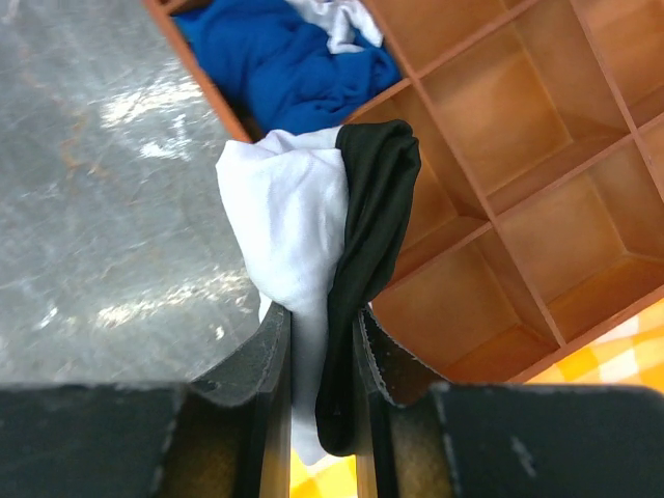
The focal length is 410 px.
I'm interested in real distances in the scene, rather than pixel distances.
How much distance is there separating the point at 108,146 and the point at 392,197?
18.8 cm

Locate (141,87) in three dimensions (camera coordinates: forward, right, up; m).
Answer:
(0.230, -0.108, 0.093)

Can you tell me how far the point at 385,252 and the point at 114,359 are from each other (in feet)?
0.70

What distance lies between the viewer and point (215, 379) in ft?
0.26

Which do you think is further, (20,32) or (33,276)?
(33,276)

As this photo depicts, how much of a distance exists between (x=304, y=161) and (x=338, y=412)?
0.08 metres

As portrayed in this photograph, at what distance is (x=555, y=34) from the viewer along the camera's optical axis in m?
0.21

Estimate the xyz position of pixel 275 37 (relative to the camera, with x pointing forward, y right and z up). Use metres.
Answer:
(0.183, -0.025, 0.096)

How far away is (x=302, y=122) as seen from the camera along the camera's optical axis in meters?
0.19

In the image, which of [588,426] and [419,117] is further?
[419,117]

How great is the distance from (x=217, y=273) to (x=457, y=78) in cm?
18.5

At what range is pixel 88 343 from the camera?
0.26m

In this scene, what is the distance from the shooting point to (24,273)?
245mm

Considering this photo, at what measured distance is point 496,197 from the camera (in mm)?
236

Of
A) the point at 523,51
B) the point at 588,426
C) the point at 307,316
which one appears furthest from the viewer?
the point at 523,51

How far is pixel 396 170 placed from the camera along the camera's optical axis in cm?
13.1

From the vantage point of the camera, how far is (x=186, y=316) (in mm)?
257

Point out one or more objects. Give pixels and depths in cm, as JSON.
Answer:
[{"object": "underwear", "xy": [296, 218], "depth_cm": 12.4}, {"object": "orange compartment tray", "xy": [519, 156], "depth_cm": 24.6}, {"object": "blue cloth", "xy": [292, 62], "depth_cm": 18.6}]
